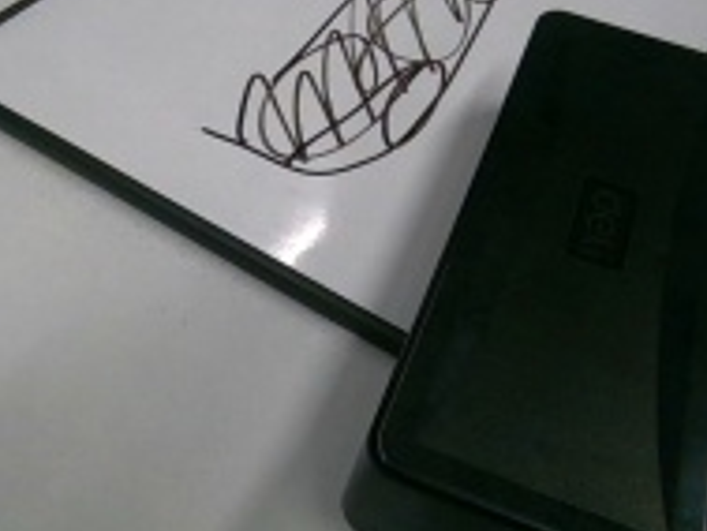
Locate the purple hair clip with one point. Not visible
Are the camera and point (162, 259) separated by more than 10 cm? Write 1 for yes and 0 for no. 1
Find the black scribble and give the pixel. (375, 57)
